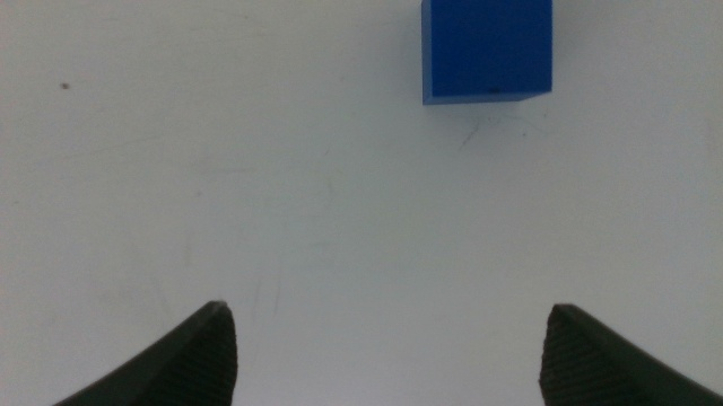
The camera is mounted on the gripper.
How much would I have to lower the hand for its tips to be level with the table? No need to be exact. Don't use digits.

fifteen centimetres

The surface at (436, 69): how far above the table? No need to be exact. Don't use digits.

five centimetres

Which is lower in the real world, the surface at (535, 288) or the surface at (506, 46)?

the surface at (535, 288)

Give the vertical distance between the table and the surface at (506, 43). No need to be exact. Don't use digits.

five centimetres

